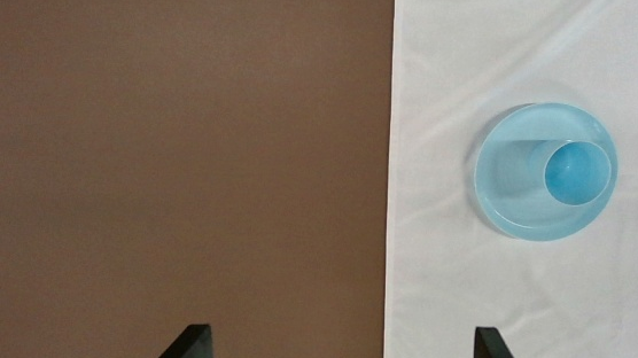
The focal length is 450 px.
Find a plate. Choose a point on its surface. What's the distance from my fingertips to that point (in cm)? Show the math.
Where the fingertips would meet: pixel (342, 352), depth ≈ 16.4 cm
Plate: pixel (526, 216), depth ≈ 59.9 cm
Forward = object depth - fingertip depth = 59.9 - 16.4 = 43.5 cm
Right of the fingertips ≈ 22.0 cm
Down from the fingertips ≈ -1.9 cm
Total distance = √(forward² + right² + down²) = √(43.5² + 22.0² + (-1.9)²) = 48.8 cm
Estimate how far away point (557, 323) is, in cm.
63.9
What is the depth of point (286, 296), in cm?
64.3
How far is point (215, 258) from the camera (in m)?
0.63
